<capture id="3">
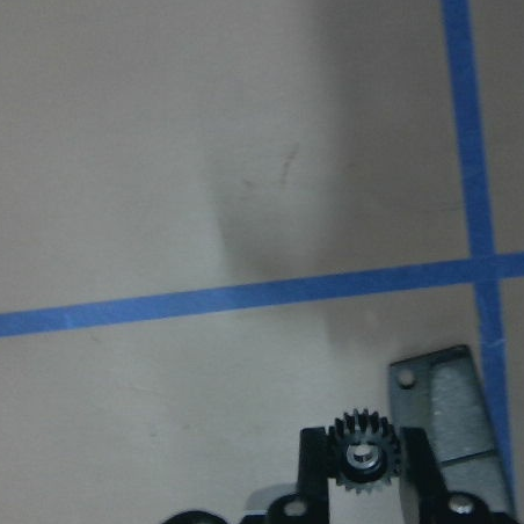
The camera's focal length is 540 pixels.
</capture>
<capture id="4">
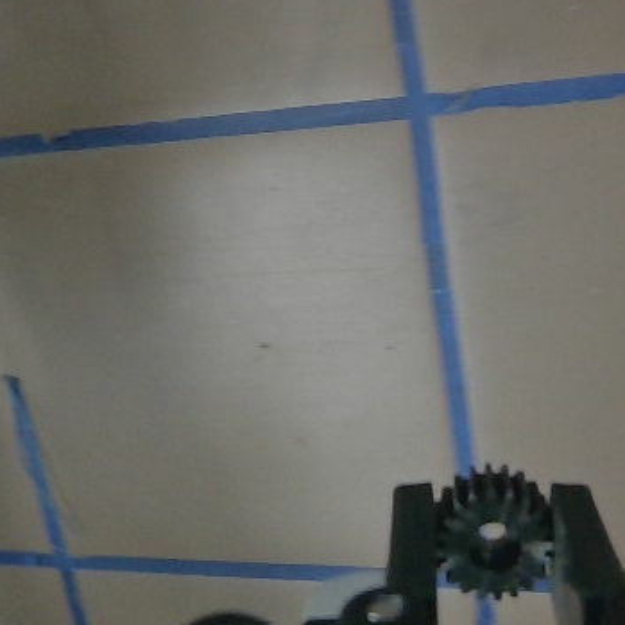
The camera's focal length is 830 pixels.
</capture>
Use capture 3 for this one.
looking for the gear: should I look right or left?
Right
